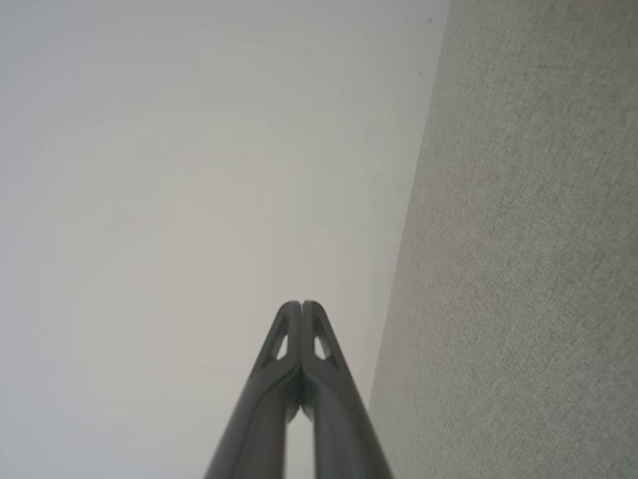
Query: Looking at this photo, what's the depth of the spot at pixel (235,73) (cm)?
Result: Around 53.5 cm
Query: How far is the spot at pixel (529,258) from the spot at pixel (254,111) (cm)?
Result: Around 46.6 cm
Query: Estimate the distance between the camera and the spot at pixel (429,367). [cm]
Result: Around 31.5 cm
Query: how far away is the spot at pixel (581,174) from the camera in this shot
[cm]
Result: Around 16.8 cm
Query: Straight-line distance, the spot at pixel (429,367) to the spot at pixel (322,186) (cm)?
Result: Around 37.9 cm
